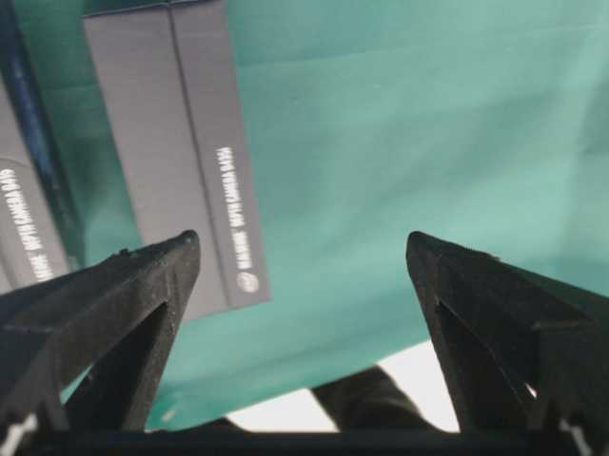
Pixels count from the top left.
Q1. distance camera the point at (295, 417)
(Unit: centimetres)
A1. 46.0 cm

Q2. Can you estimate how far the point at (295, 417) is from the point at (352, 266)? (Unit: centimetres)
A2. 13.3 cm

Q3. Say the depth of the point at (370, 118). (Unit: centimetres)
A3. 36.5 cm

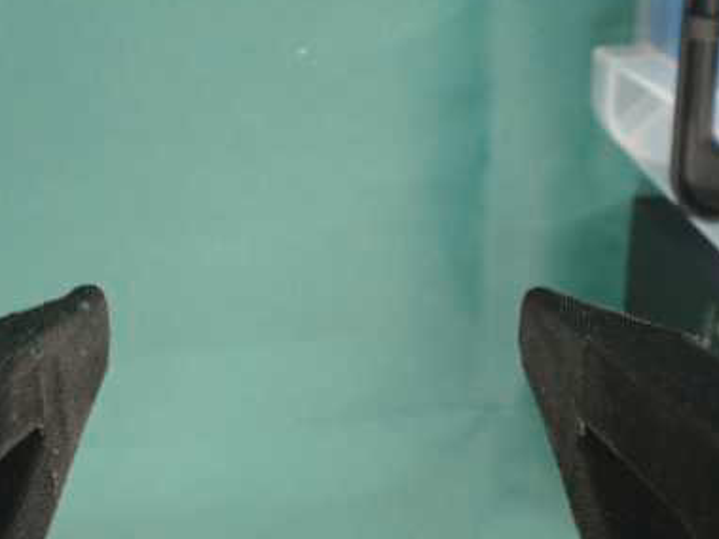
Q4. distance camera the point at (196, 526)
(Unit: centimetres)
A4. 42.2 cm

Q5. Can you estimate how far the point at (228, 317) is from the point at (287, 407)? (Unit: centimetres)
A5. 4.0 cm

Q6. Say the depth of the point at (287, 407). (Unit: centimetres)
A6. 40.7 cm

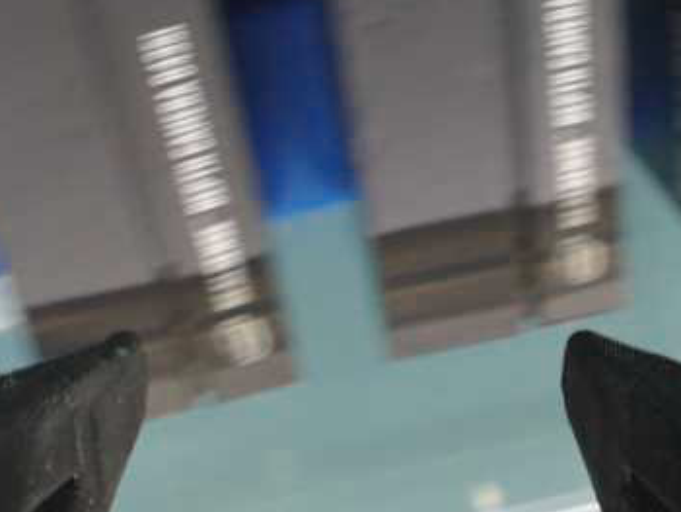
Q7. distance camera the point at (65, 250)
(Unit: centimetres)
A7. 25.5 cm

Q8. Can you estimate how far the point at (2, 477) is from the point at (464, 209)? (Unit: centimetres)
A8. 15.5 cm

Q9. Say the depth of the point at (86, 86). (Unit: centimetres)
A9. 24.1 cm

